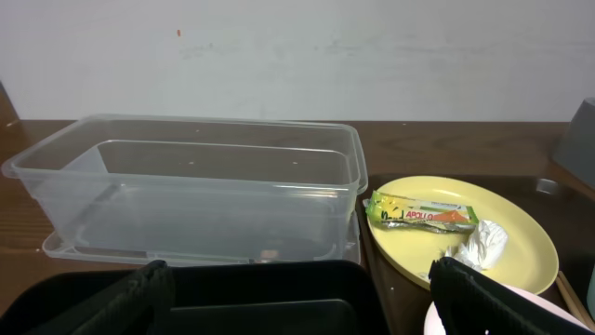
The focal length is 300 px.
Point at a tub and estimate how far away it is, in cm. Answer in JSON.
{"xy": [194, 186], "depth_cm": 25.3}
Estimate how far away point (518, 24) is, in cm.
51.7
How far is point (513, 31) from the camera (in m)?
0.52
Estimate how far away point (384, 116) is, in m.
0.60
